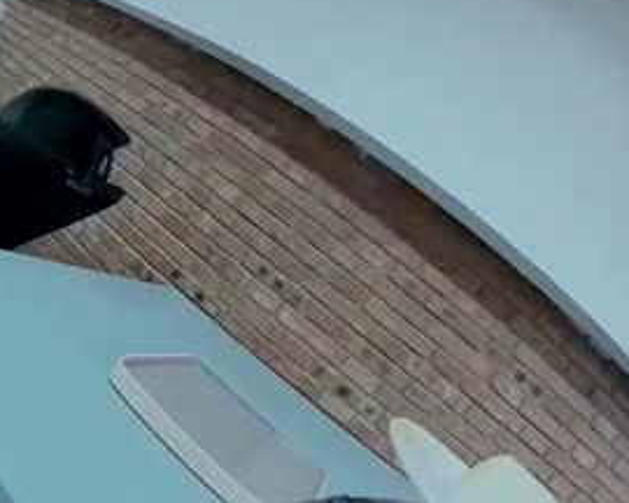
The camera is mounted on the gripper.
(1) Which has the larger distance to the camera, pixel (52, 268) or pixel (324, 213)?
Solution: That's pixel (324, 213).
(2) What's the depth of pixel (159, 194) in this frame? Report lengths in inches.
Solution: 46.1 in, roughly.
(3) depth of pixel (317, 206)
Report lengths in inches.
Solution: Around 42.9 in.
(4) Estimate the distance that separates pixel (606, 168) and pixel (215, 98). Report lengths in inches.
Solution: My estimate is 51.0 in.
